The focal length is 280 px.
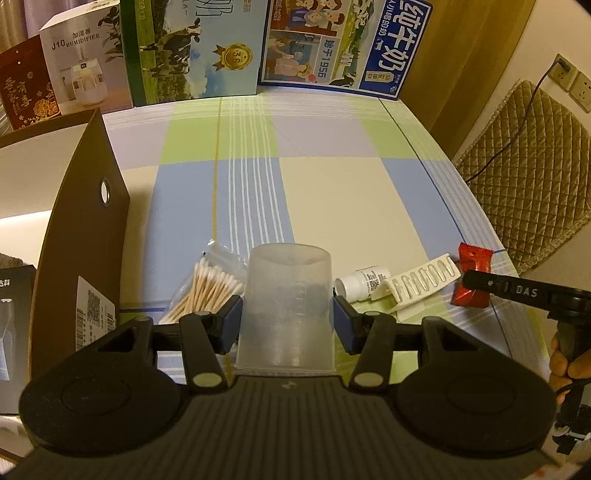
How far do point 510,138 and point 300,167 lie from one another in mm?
696

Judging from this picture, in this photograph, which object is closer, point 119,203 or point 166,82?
point 119,203

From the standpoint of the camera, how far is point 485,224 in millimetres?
334

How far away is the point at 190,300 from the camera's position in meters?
0.20

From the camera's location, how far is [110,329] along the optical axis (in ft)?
0.55

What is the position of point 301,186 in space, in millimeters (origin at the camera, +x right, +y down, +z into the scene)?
(14, -54, 311)

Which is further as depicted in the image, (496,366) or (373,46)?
(373,46)

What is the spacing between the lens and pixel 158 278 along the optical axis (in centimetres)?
22.5

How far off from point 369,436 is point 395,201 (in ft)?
1.03

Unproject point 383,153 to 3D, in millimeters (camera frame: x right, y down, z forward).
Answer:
(139, -118, 375)

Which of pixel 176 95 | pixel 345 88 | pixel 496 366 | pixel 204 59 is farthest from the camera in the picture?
pixel 345 88

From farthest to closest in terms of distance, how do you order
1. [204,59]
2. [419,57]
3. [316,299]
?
[419,57]
[204,59]
[316,299]

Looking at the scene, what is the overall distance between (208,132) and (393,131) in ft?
0.97

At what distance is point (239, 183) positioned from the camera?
0.984 ft

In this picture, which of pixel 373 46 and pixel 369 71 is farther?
pixel 369 71

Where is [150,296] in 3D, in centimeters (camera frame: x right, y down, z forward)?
(-12.0, 5.5, 21.5)

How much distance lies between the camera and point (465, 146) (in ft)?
2.60

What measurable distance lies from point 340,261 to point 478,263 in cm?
16.0

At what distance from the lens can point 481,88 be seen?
2.009ft

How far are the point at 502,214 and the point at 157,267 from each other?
0.86 m

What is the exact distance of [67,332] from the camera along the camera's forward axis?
0.11m

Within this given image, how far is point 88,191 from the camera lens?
15.8 cm

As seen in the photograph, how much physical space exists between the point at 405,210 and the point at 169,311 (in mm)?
282
